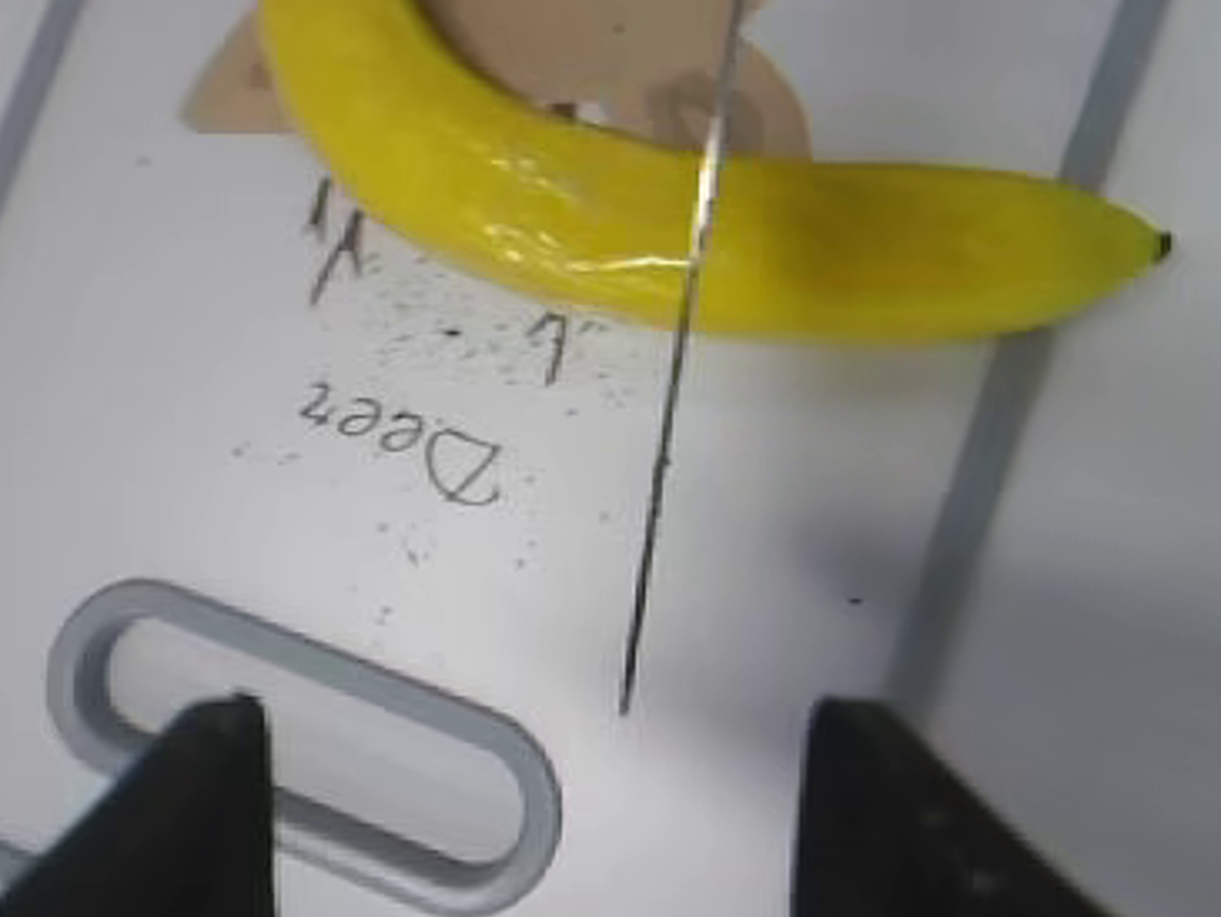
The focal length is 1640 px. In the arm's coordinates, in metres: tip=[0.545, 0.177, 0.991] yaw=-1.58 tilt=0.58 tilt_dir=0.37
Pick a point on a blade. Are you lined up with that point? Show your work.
Blade: pixel (637, 624)
Going straight down, the gripper lands at: (761, 745)
Gap right in the image ≈ -0.023 m
Gap up in the image ≈ 0.023 m
Image right, in the arm's axes = (cos(yaw), sin(yaw)) = (cos(-1.58), sin(-1.58)) = (-0.009, -1.000)
Image up, in the arm's axes = (-sin(yaw), cos(yaw)) = (1.000, -0.009)
Move = gap right × image right + gap up × image up = -0.023 × (-0.009, -1.000) + 0.023 × (1.000, -0.009) = (0.023, 0.023) m
Goal = tip + move = (0.545, 0.177) + (0.023, 0.023) = (0.568, 0.200) m
Length of the move = √(0.023² + 0.023²) = 0.033 m
Lined up (within 0.02 m)? 0.033 ≥ 0.02, so no
